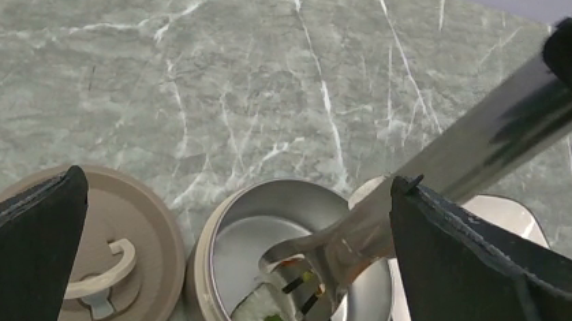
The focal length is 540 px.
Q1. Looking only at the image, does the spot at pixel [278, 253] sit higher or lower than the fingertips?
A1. In the image, the spot at pixel [278, 253] appears lower than the fingertips.

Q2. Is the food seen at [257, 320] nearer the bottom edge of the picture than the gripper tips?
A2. Yes.

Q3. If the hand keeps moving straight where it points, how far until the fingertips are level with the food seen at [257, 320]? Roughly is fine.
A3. It's 2 cm.

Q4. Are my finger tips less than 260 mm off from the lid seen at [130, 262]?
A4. yes

